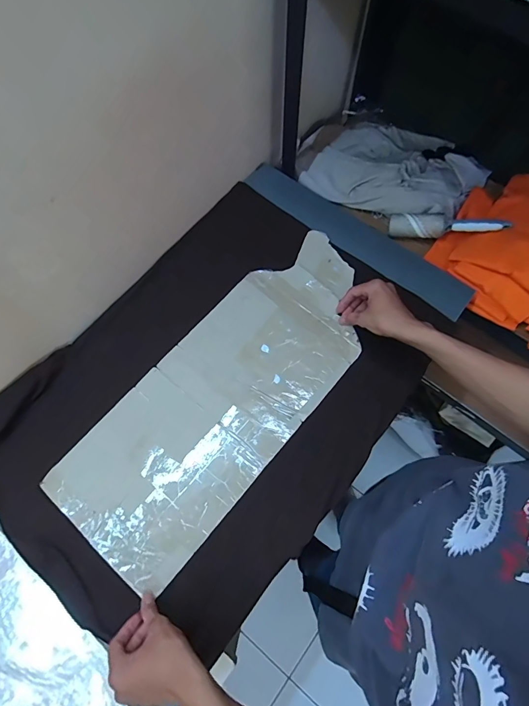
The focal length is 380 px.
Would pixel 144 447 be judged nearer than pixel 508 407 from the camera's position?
No

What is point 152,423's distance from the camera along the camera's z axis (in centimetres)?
62.3

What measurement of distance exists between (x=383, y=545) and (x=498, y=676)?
20.4cm

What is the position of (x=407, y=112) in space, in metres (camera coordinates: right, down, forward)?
(0.340, -0.572, 0.915)

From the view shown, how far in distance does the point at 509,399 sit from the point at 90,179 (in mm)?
784

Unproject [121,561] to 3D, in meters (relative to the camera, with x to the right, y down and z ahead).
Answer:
(-0.208, 0.302, 0.552)

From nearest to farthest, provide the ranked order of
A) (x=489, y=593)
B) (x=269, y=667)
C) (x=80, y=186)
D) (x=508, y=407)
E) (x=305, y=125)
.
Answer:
1. (x=489, y=593)
2. (x=508, y=407)
3. (x=80, y=186)
4. (x=305, y=125)
5. (x=269, y=667)

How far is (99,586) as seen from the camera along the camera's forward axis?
539 mm

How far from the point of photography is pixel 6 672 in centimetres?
62.3

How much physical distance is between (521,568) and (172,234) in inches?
30.84

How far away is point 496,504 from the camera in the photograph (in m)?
0.37

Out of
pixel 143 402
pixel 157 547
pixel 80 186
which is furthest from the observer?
pixel 80 186

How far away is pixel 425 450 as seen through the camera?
1434 mm

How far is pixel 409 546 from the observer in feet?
1.40

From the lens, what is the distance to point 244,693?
121.8cm

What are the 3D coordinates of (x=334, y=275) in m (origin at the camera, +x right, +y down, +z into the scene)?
(0.130, -0.146, 0.719)

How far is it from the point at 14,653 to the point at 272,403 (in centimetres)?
59.7

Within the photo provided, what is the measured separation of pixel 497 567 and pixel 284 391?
0.38 m

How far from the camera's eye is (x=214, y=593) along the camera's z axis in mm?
618

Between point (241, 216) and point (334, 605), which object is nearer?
point (334, 605)

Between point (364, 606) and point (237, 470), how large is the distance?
0.26 metres

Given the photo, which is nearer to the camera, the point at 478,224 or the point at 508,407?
the point at 508,407

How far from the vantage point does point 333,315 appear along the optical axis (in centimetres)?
69.2
